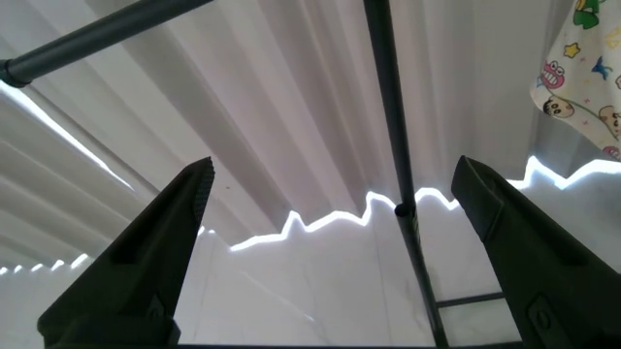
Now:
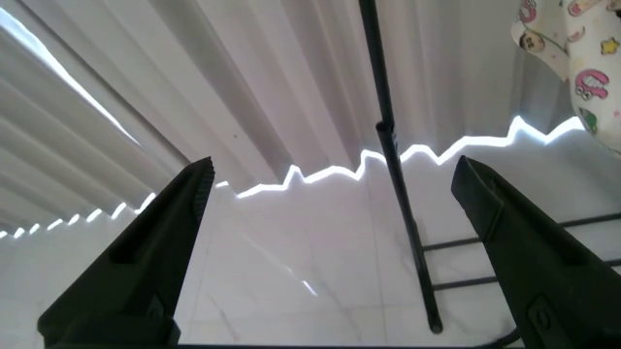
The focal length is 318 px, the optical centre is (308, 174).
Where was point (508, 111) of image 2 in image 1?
[525, 153]
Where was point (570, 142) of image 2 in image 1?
[592, 186]
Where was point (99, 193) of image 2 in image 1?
[89, 237]
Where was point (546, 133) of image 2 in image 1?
[566, 176]
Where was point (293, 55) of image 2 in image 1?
[293, 103]
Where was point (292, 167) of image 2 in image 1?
[291, 213]
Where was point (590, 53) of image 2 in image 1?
out of view
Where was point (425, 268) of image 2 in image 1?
[441, 327]
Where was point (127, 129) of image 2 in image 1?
[117, 175]
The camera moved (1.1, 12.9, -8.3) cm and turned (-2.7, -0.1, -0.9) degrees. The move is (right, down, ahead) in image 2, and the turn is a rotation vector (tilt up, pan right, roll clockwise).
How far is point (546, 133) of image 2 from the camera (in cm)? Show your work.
In image 1: (566, 176)
Lens distortion: small
Without the rotation = (566, 176) rotated by (2.7, 0.1, 0.9) degrees = (567, 165)
Shift in y = 165 - 133 = 32 px
Pixels from centre = 165 - 174 = -9 px
Depth = (focal length * move down - pixels from centre * move ahead) / shift = (318 * 12.9 - (-9) * (-8.3)) / 32 = (4102.2 - 74.7) / 32 = 4027.5 / 32 = 125.9 cm
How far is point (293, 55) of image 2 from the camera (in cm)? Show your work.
In image 1: (293, 103)
Lens distortion: small
Without the rotation = (293, 103) rotated by (2.7, 0.1, 0.9) degrees = (295, 87)
Shift in y = 87 - 55 = 32 px
Pixels from centre = 87 - 174 = -87 px
Depth = (focal length * move down - pixels from centre * move ahead) / shift = (318 * 12.9 - (-87) * (-8.3)) / 32 = (4102.2 - 722.1) / 32 = 3380.1 / 32 = 105.6 cm
